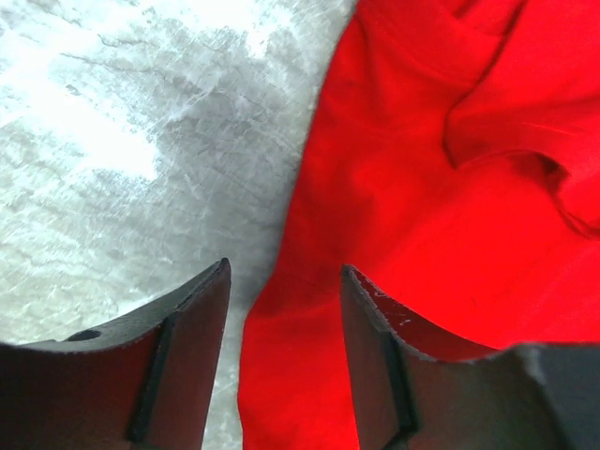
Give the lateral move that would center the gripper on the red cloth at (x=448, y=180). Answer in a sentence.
In the left-right direction, the red cloth is displaced from the claw by 7.7 cm right.
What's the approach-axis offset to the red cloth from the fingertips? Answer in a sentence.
Moving straight along its axis, the tool tip reaches the level of the red cloth after 4.9 cm.
